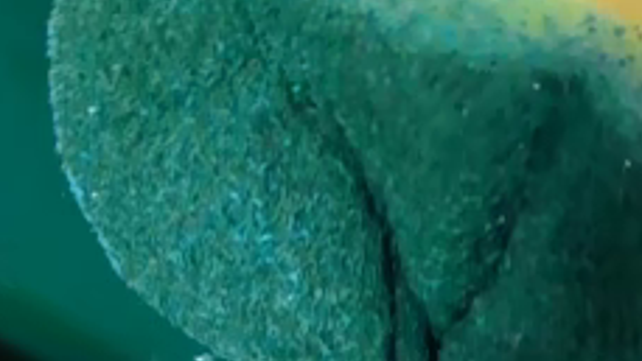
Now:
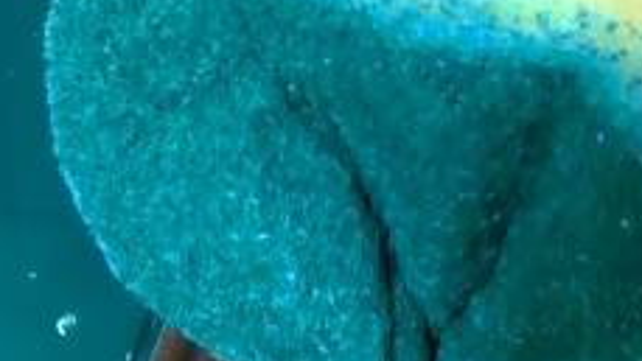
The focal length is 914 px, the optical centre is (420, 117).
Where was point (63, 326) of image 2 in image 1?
hidden
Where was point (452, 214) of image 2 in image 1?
moved
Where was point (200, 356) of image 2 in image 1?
hidden
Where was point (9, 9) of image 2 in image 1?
out of view
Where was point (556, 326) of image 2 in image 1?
on the gripper
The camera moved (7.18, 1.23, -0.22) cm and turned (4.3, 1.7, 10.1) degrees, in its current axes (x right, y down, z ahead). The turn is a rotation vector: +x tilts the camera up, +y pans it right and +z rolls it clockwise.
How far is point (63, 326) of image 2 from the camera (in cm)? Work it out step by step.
In image 1: hidden, so can't triangulate
Depth by eye ~ 29.0 cm
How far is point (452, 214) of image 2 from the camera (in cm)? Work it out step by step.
In image 1: it moved, so can't triangulate
Depth by eye ~ 7.2 cm
